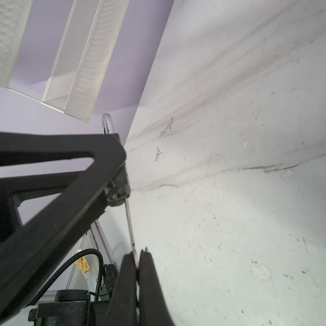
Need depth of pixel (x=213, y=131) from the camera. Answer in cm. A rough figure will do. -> It's roughly 29 cm from the lens.
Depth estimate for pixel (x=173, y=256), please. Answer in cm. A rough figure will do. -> Roughly 28 cm.
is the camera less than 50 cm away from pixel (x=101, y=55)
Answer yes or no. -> yes
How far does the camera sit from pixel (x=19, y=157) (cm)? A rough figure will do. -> I'd say 7 cm.
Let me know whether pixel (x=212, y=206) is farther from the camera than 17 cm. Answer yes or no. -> yes
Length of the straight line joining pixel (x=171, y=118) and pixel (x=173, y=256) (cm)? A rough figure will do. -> Approximately 23 cm.
